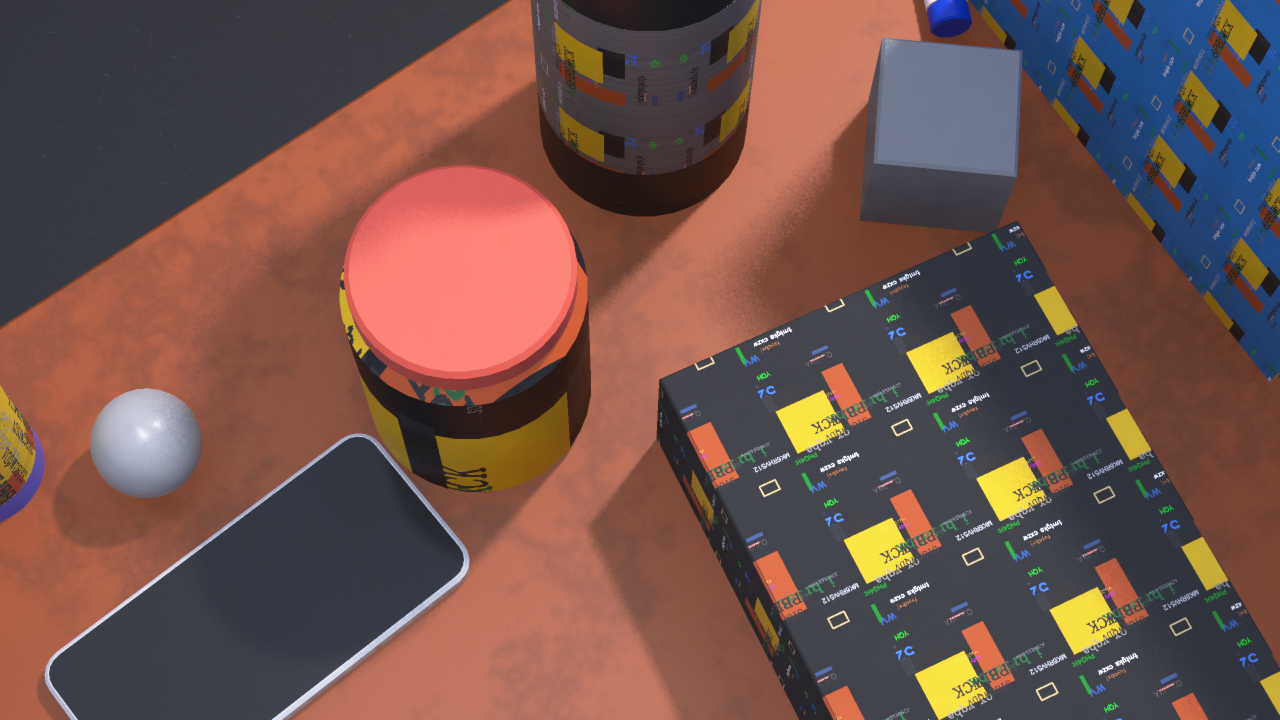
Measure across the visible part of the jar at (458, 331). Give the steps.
Physical span ~ 8.6 cm
Endpoints: (356, 363), (587, 292)
Apparent span = sqrt((587 - 356)**2 + (363 - 292)**2) = 242 px
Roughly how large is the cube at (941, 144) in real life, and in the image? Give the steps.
Physical span ~ 7.7 cm
Endpoints: (934, 227), (951, 44)
Apparent span = sqrt((951 - 934)**2 + (227 - 44)**2) = 184 px
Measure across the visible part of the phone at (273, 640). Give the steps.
Physical span ~ 7.6 cm
Endpoints: (201, 544), (315, 696)
Apparent span = sqrt((315 - 201)**2 + (696 - 544)**2) = 190 px
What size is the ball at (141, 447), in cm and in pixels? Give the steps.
Physical span ~ 4.2 cm
Endpoints: (107, 482), (185, 404)
Apparent span = sqrt((185 - 107)**2 + (482 - 404)**2) = 110 px
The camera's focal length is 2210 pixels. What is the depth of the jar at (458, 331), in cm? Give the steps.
Distance = focal length * physical span / apparent span = 2210 * 8.6 / 242 = 78.5 cm
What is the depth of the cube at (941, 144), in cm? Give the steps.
Distance = focal length * physical span / apparent span = 2210 * 7.7 / 184 = 92.5 cm
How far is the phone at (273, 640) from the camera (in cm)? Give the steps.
Distance = focal length * physical span / apparent span = 2210 * 7.6 / 190 = 88.4 cm
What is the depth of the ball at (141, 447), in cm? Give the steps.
Distance = focal length * physical span / apparent span = 2210 * 4.2 / 110 = 84.4 cm
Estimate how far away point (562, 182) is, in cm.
93.2
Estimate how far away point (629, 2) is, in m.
0.764
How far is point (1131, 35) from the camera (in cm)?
85.2
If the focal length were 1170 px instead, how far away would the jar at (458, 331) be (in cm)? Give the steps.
Distance = focal length * physical span / apparent span = 1170 * 8.6 / 242 = 41.6 cm
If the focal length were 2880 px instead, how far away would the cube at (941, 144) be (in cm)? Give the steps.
Distance = focal length * physical span / apparent span = 2880 * 7.7 / 184 = 120.5 cm
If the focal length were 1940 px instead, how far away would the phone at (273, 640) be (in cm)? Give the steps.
Distance = focal length * physical span / apparent span = 1940 * 7.6 / 190 = 77.6 cm
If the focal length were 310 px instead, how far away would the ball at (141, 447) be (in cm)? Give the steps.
Distance = focal length * physical span / apparent span = 310 * 4.2 / 110 = 11.8 cm
